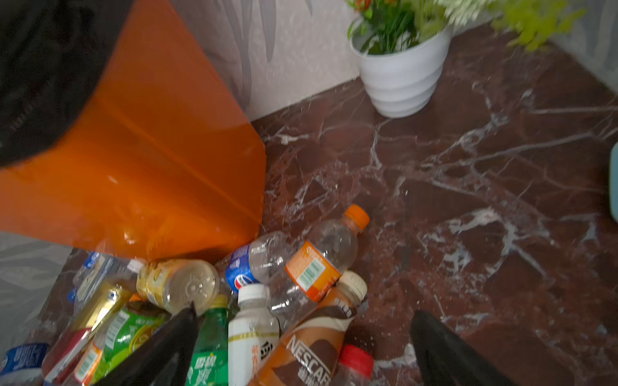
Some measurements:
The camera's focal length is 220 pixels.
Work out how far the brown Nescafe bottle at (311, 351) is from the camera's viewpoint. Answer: It's roughly 196 millimetres from the lens.
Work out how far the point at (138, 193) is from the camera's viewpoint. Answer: It's roughly 209 millimetres from the lens.
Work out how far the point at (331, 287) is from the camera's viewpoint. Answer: It's roughly 246 millimetres from the lens.
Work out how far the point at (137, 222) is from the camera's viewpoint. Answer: It's roughly 255 millimetres from the lens.
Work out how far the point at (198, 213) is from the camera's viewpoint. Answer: It's roughly 264 millimetres from the lens.
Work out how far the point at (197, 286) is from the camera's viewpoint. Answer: It's roughly 276 millimetres from the lens.
